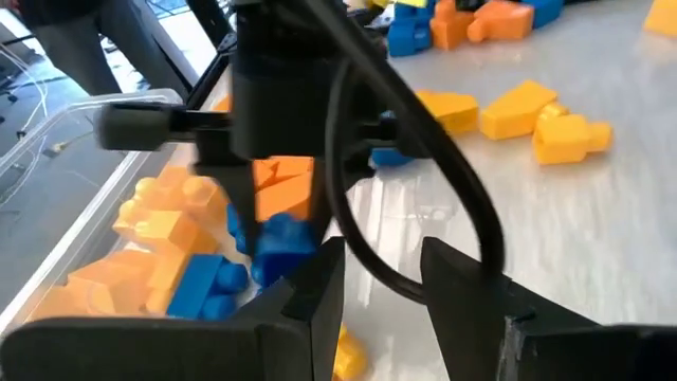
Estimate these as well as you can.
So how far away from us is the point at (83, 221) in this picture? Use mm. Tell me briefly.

The camera is 240mm from the point at (83, 221).

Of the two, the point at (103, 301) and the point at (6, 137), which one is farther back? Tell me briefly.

The point at (6, 137) is further.

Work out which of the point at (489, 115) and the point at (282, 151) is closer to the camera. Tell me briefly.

The point at (282, 151) is closer.

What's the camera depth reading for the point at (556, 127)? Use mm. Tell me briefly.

Its depth is about 300mm.

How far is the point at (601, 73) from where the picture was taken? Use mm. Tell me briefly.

355mm.

